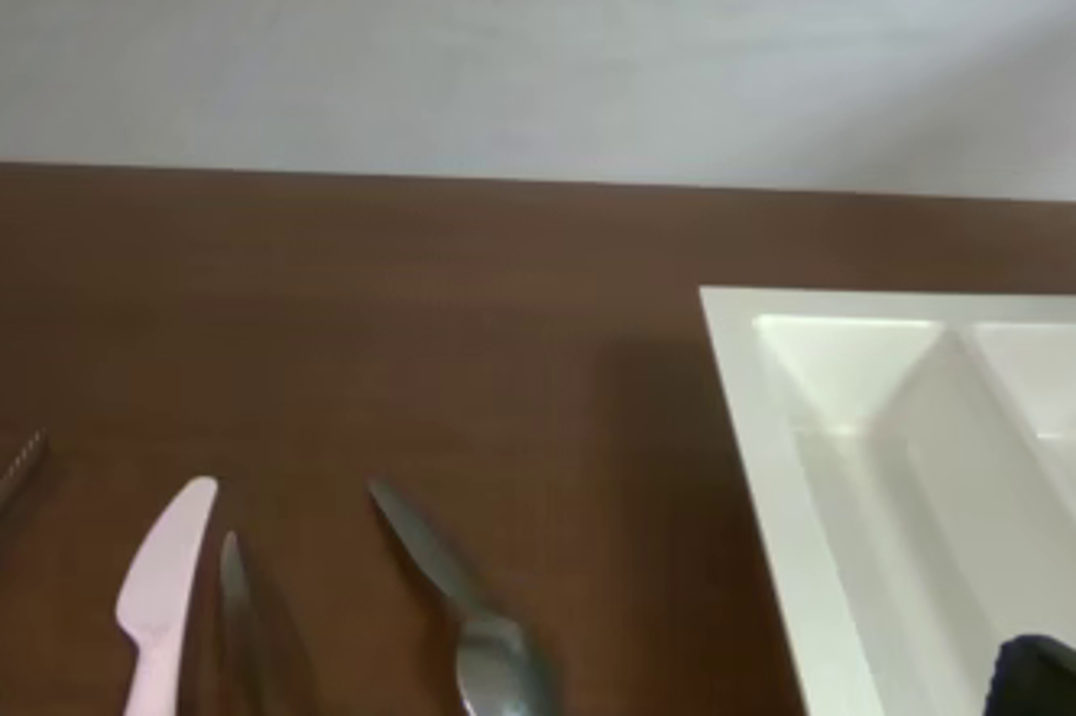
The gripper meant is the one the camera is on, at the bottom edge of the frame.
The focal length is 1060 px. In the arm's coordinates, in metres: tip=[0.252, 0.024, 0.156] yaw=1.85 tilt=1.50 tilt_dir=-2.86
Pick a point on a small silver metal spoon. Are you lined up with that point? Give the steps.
Small silver metal spoon: at (503, 665)
Where the gripper would land if it went straight down: below the image
Gap right in the image ≈ 0.004 m
Gap up in the image ≈ 0.136 m
Image right, in the arm's axes = (cos(yaw), sin(yaw)) = (cos(1.85), sin(1.85)) = (-0.276, 0.961)
Image up, in the arm's axes = (-sin(yaw), cos(yaw)) = (-0.961, -0.276)
Move = gap right · image right + gap up · image up = 0.004 · (-0.276, 0.961) + 0.136 · (-0.961, -0.276) = (-0.132, -0.034) m
New position = tip + move = (0.252, 0.024) + (-0.132, -0.034) = (0.120, -0.010) m
Distance to move = √((-0.132)² + (-0.034)²) = 0.136 m
Lined up (within 0.02 m)? 0.136 ≥ 0.02, so no
